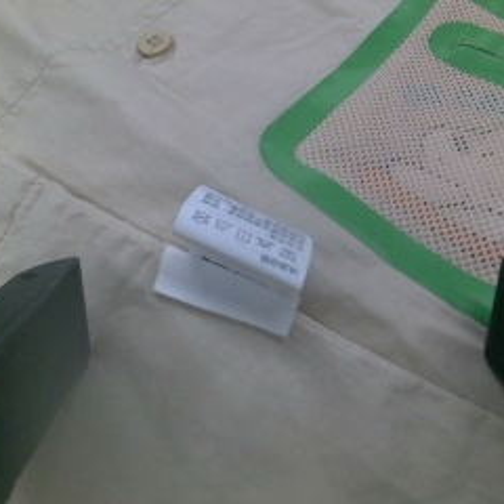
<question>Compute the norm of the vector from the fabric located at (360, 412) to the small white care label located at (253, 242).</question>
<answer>3.9cm</answer>
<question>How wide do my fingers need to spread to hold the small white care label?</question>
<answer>2.2cm</answer>
